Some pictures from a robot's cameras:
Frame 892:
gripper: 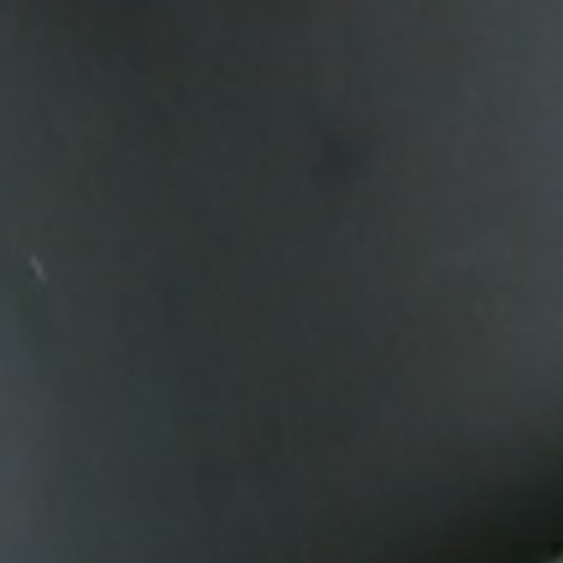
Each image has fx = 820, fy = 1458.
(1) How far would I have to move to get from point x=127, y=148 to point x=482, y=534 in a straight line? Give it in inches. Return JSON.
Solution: {"estimate_in": 3.5}
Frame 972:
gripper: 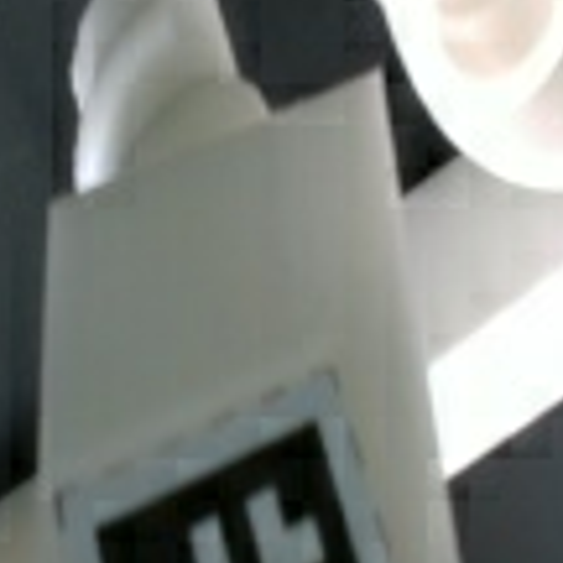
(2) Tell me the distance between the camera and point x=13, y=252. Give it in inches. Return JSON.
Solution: {"estimate_in": 6.5}
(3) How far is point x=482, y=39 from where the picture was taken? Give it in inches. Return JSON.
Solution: {"estimate_in": 6.0}
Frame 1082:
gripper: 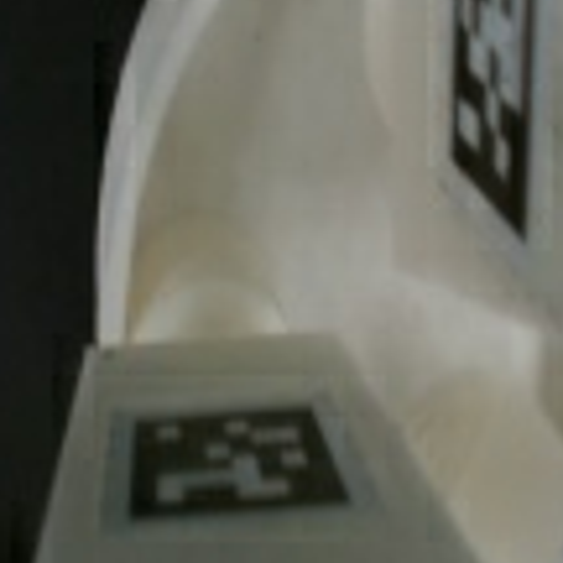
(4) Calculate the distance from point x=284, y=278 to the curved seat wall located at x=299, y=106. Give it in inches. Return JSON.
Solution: {"estimate_in": 0.7}
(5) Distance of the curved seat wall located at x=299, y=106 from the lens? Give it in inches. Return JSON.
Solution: {"estimate_in": 6.0}
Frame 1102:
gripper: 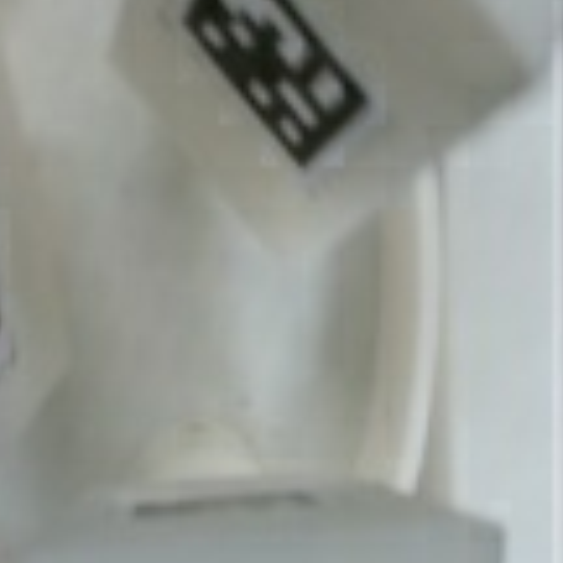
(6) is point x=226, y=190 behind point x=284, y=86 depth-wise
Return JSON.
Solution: {"estimate": true}
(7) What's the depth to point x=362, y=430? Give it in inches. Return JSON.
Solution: {"estimate_in": 6.0}
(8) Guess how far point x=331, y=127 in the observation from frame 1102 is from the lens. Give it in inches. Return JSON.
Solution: {"estimate_in": 4.0}
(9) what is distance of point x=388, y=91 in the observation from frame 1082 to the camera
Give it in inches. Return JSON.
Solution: {"estimate_in": 6.0}
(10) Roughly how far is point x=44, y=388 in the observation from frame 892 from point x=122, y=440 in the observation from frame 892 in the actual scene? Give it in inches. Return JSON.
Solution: {"estimate_in": 0.6}
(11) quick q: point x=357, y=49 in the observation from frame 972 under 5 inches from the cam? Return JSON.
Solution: {"estimate": false}
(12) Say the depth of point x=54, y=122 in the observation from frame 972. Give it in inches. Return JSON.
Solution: {"estimate_in": 6.3}
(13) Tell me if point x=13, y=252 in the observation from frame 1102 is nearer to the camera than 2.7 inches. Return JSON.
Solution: {"estimate": false}
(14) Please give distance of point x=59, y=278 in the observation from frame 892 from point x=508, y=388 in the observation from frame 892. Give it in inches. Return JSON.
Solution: {"estimate_in": 3.6}
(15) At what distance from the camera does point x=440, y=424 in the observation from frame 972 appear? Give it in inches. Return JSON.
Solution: {"estimate_in": 6.7}
